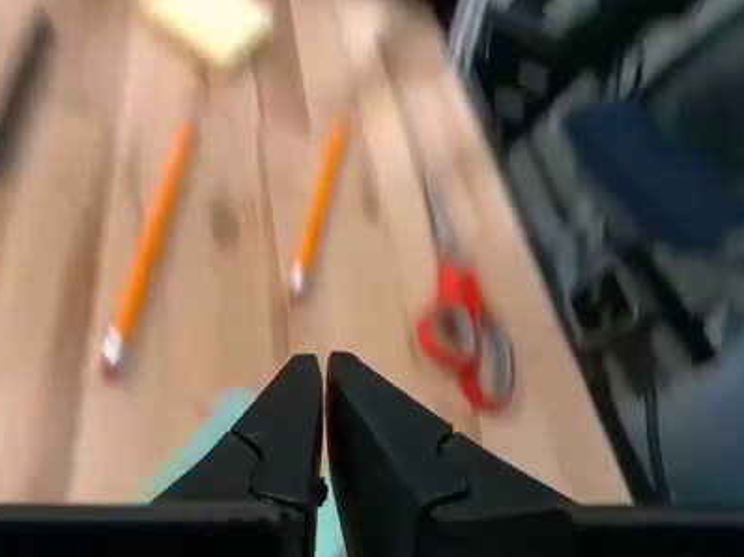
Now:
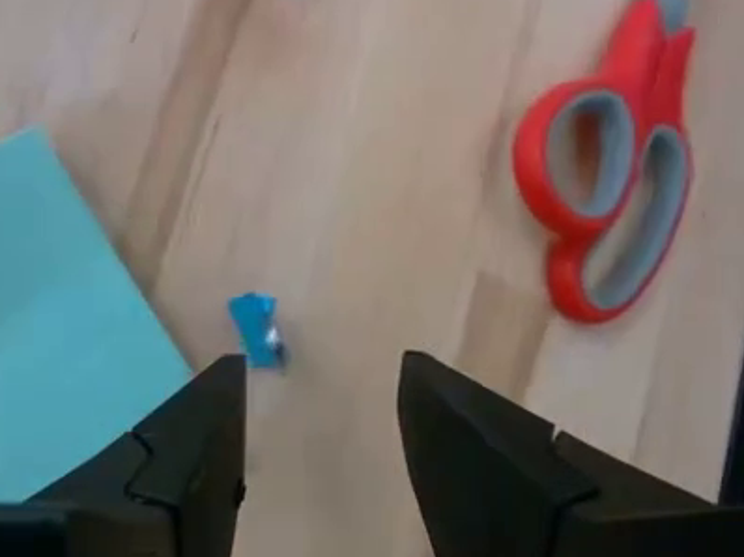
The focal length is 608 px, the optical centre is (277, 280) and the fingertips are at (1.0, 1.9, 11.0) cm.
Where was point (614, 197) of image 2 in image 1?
[472, 345]
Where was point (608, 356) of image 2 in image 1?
[517, 429]
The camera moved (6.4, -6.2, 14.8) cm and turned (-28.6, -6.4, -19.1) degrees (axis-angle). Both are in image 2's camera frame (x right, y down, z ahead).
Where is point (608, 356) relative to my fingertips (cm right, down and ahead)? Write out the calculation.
Match in image 1: (517, 429)
Lens distortion: small
Without the rotation = (517, 429) rotated by (28.6, 6.4, 19.1) degrees = (578, 209)
Shift in y = 209 − 356 = -147 px
Pixels from centre = 209 − 280 = -71 px
Depth = (focal length × move down − pixels from centre × move ahead) / shift = (608 × (-6.2) − (-71) × 14.8) / (-147) = (-3769.6 − (-1050.8)) / (-147) = -2718.8 / (-147) = 18.5 cm
Right of the camera = (x − centre x) × depth / focal length = (608 − 277) × 18.5 / 608 = 10.1 cm
Down from the camera = (y − centre y) × depth / focal length = (356 − 280) × 18.5 / 608 = 2.3 cm
From the fingertips = (right, down, depth) − fingertips = (10.1, 2.3, 18.5) − (1.0, 1.9, 11.0) = (9.1, 0.4, 7.5) cm
Between the fingers? no
